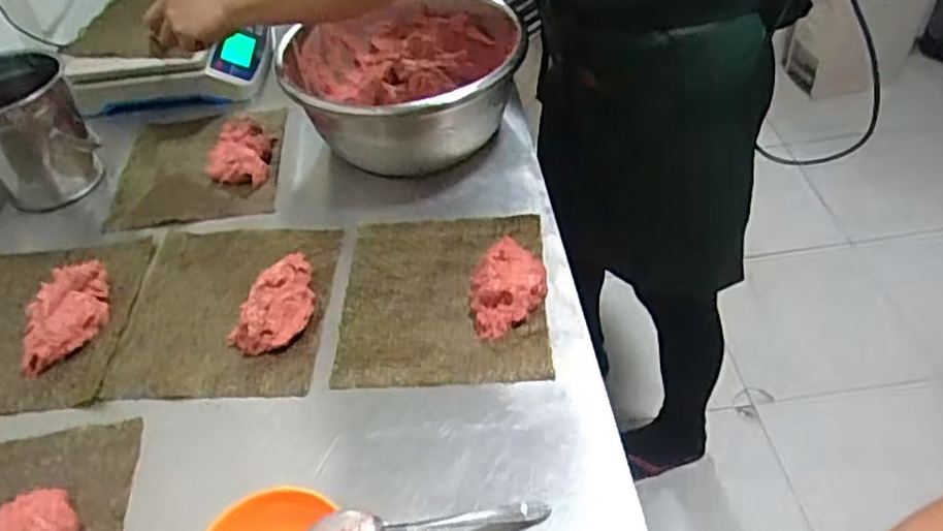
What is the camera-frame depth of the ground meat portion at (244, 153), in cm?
83.8
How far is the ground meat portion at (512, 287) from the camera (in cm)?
65.3
